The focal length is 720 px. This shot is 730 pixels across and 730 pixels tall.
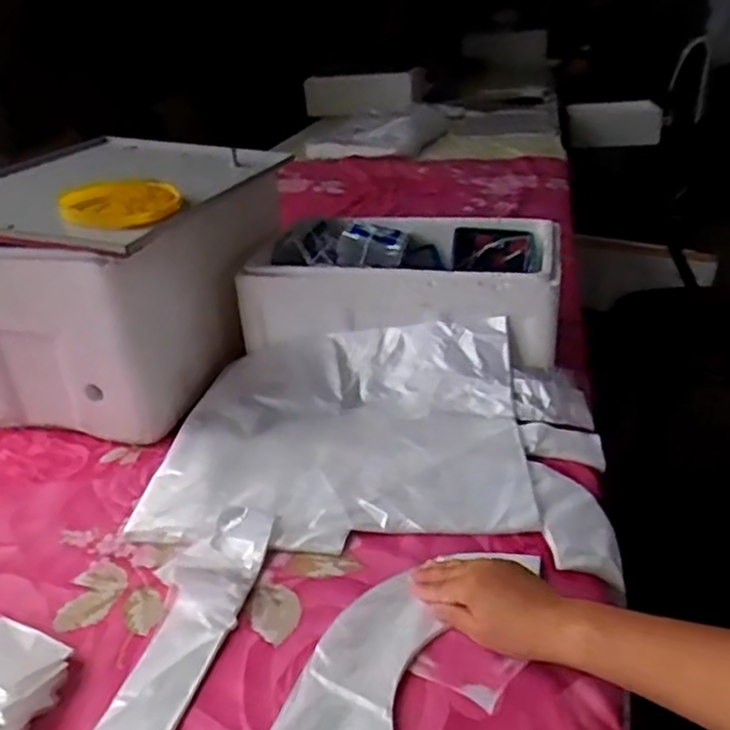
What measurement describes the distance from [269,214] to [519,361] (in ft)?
1.31

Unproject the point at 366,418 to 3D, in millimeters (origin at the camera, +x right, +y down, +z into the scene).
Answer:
(2, 60, 818)

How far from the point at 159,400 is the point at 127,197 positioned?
0.23 metres

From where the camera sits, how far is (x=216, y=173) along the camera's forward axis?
3.335ft

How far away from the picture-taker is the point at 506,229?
1019 mm

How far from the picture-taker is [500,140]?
2271 mm

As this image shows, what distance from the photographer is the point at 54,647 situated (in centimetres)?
57.2

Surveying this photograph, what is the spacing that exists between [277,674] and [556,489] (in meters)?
0.32

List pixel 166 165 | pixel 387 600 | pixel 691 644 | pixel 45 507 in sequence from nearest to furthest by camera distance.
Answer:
pixel 691 644 → pixel 387 600 → pixel 45 507 → pixel 166 165

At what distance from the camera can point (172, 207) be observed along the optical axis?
80.7cm

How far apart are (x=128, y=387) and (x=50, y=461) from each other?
129mm

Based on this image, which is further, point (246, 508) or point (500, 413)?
point (500, 413)

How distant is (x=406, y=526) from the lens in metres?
0.69

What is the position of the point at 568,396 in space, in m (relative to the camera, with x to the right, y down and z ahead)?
(0.238, 0.037, 0.846)

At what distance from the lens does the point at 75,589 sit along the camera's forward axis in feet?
2.12

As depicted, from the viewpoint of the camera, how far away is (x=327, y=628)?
59.1 cm

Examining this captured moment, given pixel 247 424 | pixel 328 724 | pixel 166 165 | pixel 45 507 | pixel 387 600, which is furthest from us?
pixel 166 165

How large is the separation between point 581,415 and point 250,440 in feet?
1.25

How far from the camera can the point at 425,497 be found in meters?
0.72

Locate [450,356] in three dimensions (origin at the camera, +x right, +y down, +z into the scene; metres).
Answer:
(0.100, -0.010, 0.846)

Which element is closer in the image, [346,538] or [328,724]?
[328,724]

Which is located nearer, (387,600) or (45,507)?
(387,600)

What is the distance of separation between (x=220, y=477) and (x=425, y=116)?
6.418ft
